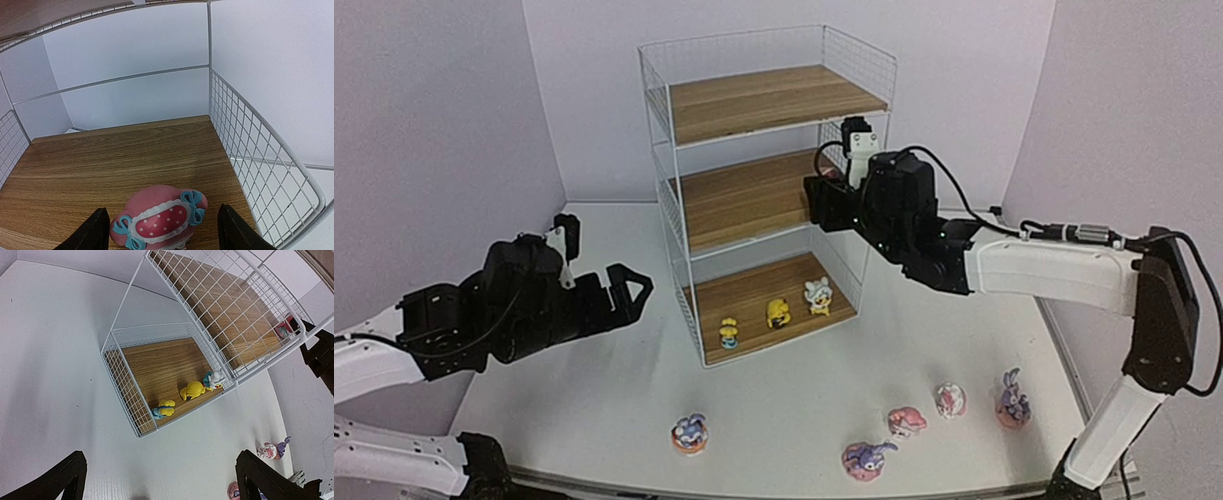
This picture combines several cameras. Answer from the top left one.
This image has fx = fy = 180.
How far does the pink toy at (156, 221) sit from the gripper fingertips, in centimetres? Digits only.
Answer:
1.9
